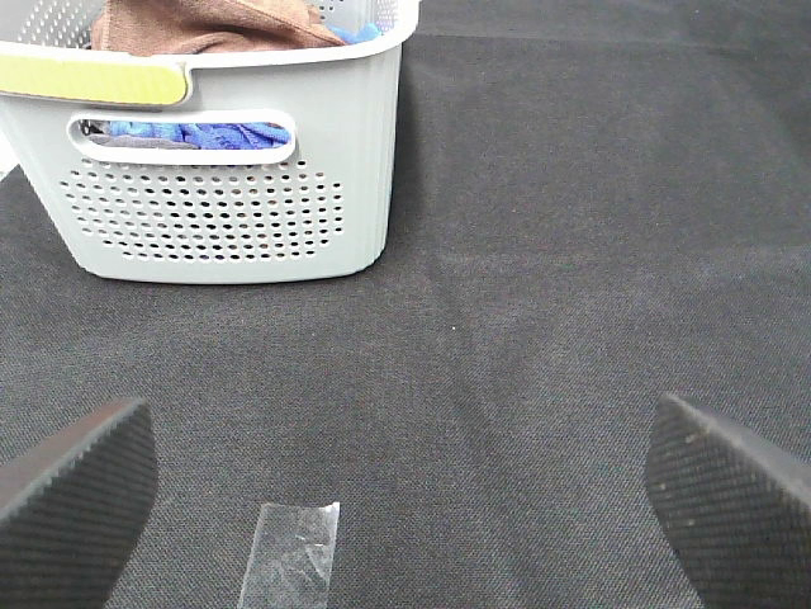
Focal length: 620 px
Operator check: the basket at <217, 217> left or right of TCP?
To reach the basket at <217, 217>, the hand has to go left.
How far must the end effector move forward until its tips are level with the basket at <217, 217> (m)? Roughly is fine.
The gripper's remaining advance to be level with the basket at <217, 217> is 0.26 metres.
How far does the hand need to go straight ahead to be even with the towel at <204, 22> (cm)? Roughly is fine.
The along-axis distance from the fingertips to the towel at <204, 22> works out to 40 centimetres.
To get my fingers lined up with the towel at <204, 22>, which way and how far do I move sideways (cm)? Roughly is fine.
Centering the tool tip on the towel at <204, 22> calls for a sideways translation of 14 centimetres left.
